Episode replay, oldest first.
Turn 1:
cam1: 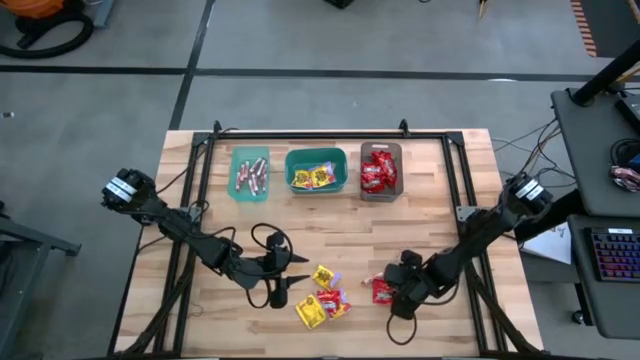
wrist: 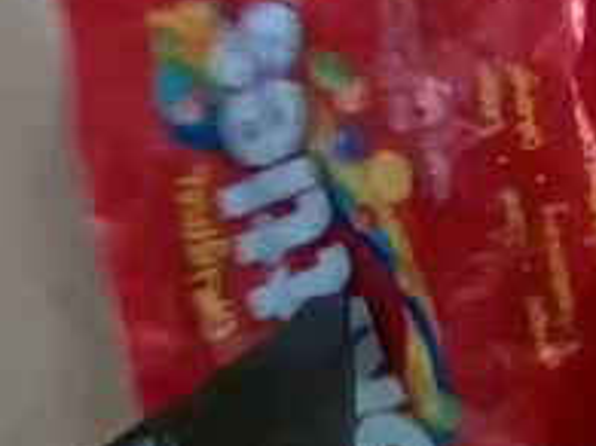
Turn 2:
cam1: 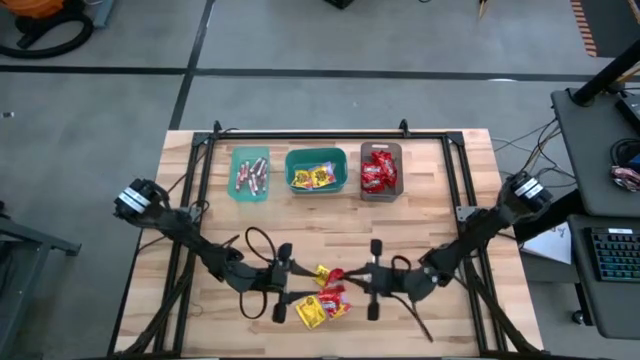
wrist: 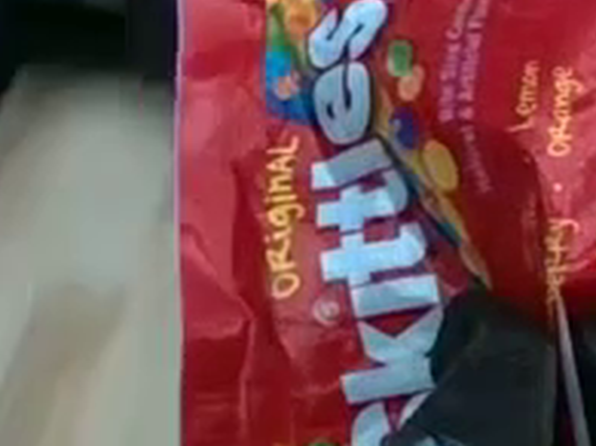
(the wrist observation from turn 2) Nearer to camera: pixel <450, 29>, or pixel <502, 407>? Pixel <502, 407>
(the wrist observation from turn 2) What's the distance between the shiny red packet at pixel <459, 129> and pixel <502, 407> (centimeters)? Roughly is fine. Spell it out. Four centimetres
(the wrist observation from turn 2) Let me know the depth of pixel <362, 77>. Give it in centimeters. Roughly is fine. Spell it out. Twelve centimetres
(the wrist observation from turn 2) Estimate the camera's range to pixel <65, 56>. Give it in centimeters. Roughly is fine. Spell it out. Fifty-nine centimetres
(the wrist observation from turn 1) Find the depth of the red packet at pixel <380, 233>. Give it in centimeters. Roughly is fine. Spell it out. Eleven centimetres
